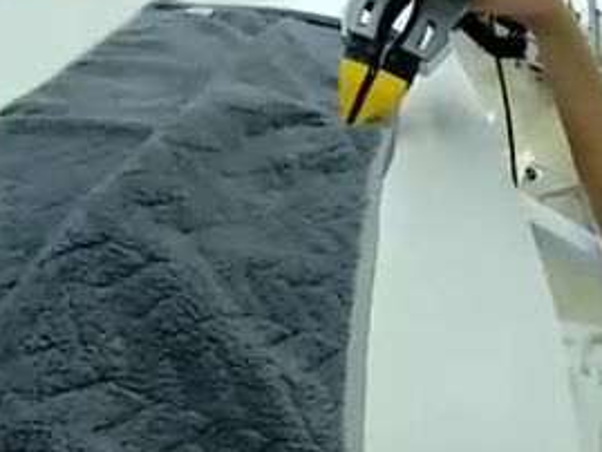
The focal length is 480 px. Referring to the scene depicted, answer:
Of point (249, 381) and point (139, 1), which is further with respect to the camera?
point (139, 1)

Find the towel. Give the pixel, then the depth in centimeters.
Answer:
[74,352], 14.0 centimeters

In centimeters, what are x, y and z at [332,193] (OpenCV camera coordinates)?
(1.6, -1.7, 24.3)

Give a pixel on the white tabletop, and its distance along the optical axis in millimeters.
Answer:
[455, 444], 147 millimeters

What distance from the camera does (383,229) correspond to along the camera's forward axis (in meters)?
0.24

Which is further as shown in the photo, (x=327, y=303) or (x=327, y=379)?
(x=327, y=303)

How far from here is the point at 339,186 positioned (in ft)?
0.82

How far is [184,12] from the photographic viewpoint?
1.757 feet

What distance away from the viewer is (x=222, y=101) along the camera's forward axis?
0.30 metres

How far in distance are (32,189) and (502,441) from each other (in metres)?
0.24

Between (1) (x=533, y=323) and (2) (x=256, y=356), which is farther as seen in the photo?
(1) (x=533, y=323)

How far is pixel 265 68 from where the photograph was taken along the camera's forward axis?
0.38 metres

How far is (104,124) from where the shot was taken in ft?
0.90

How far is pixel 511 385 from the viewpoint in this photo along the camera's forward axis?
17.3 cm

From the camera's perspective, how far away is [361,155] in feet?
0.93

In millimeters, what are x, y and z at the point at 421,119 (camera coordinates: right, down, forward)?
(99, -90, 375)

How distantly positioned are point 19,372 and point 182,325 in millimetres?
59

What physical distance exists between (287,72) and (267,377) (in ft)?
0.96

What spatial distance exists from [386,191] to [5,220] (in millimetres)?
201
